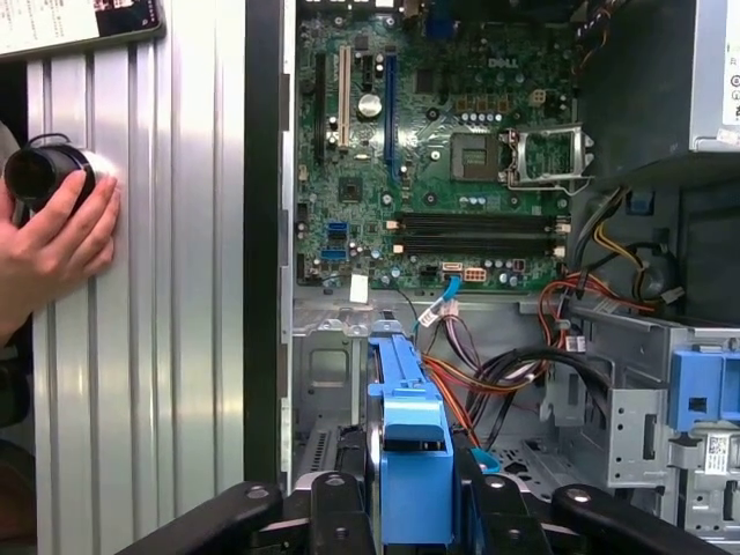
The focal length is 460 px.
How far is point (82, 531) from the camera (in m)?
0.436
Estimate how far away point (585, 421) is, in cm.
37.8
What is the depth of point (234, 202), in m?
0.424
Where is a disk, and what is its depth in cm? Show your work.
Location: (409, 457)
Endpoints: (368, 434), (451, 434)
Apparent size = 451 - 368 = 83 px
Actual size ~ 2.6 cm
Depth = focal length * actual size / apparent size = 460 * 2.6 / 83 = 14.4 cm
